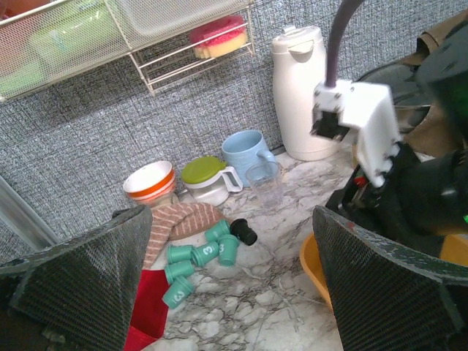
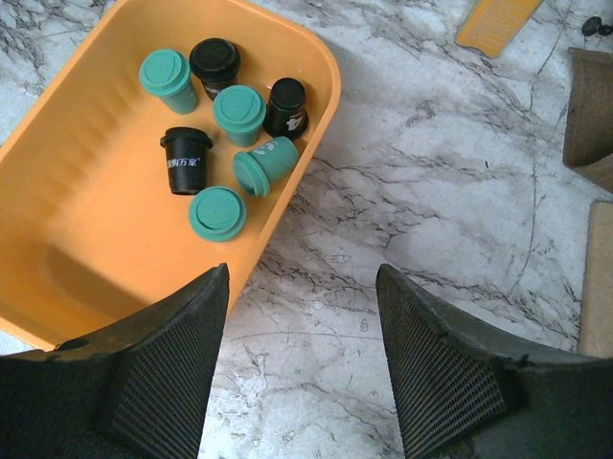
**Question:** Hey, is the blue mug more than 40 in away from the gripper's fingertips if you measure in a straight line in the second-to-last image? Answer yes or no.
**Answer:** No

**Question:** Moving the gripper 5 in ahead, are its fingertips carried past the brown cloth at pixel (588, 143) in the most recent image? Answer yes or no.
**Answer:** No

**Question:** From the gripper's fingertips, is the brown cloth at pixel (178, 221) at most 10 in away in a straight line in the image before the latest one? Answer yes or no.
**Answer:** No

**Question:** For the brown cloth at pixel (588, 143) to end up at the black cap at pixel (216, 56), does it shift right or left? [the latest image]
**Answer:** left

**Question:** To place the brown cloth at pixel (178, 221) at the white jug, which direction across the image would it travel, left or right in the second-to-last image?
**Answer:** right

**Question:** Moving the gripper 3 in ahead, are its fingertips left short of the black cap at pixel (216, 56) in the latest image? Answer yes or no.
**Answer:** Yes

